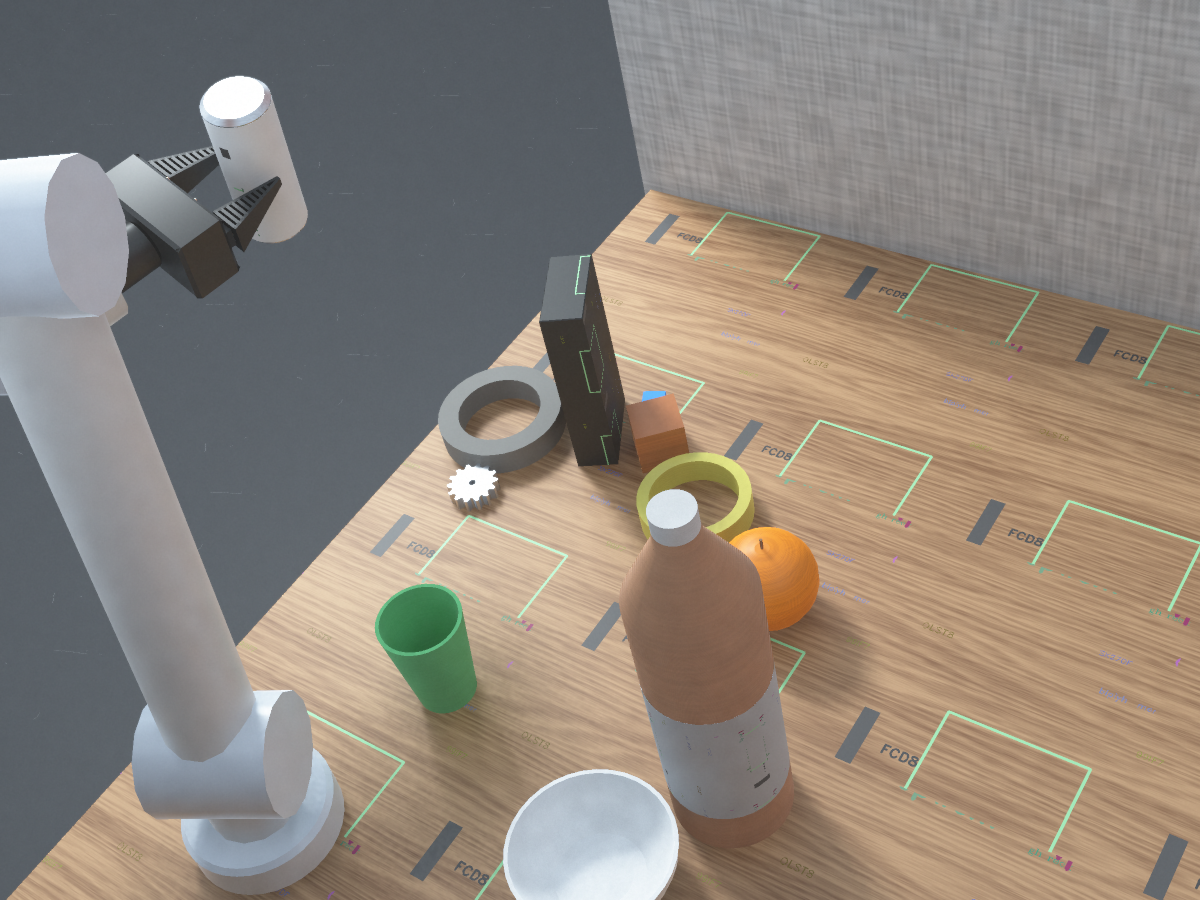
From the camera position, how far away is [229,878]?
109.8cm

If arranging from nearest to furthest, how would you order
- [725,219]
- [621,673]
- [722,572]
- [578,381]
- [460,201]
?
[722,572] < [621,673] < [578,381] < [725,219] < [460,201]

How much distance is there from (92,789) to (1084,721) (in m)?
1.61

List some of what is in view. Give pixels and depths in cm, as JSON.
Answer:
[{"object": "can", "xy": [254, 152], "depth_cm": 114.6}]

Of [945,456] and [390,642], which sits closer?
[390,642]

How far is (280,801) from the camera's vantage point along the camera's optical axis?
41.61 inches

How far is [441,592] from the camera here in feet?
3.84

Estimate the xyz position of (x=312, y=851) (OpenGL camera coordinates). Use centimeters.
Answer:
(-20.7, -28.9, -110.8)

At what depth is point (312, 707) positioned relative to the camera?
122.5 cm

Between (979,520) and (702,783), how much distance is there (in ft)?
1.19

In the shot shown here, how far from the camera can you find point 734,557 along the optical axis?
92.1 cm

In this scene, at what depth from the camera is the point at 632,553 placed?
50.25 inches

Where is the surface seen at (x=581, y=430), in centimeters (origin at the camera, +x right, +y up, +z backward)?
(-1.6, 1.7, -132.1)

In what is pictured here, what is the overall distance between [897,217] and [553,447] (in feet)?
1.30

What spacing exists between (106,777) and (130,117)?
5.988 ft

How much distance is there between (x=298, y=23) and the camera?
3.71 meters

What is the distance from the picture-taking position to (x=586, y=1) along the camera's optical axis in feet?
11.61

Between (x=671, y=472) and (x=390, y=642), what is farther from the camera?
(x=671, y=472)
